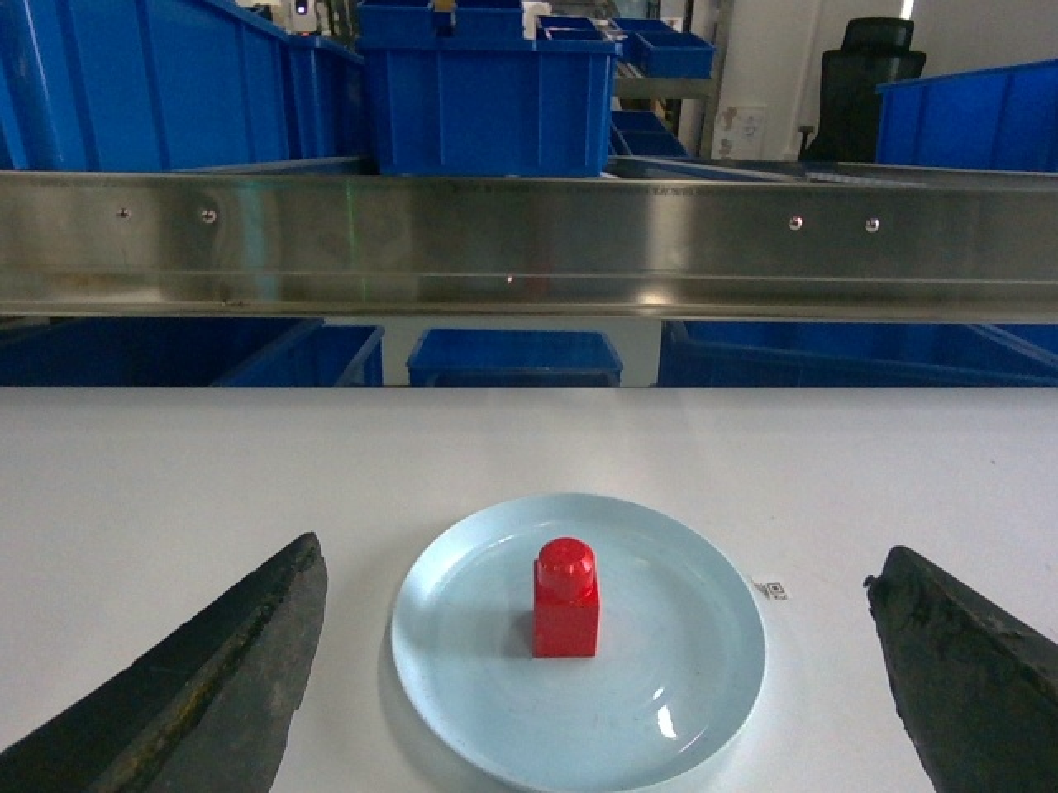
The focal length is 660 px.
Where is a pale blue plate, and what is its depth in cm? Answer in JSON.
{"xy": [695, 696], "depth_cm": 30.6}
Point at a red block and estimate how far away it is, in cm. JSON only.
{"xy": [566, 600], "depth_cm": 30.8}
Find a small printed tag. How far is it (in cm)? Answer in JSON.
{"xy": [772, 585], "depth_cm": 37.6}
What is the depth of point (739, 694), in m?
0.301
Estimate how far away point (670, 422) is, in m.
0.530
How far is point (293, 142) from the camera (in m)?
0.848
